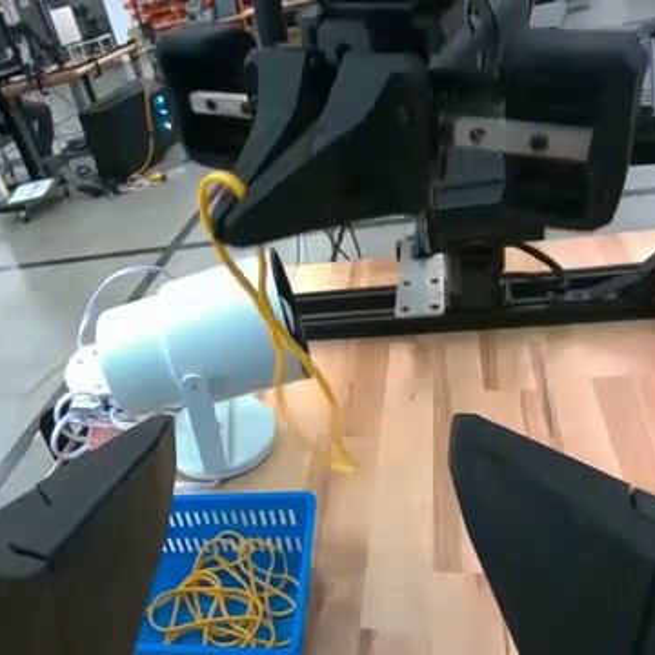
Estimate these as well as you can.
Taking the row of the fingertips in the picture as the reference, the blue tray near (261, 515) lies below it.
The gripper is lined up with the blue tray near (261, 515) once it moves 13 mm to the left and 206 mm down.
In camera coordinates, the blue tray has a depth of 412 mm.
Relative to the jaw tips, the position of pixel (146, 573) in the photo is lower.
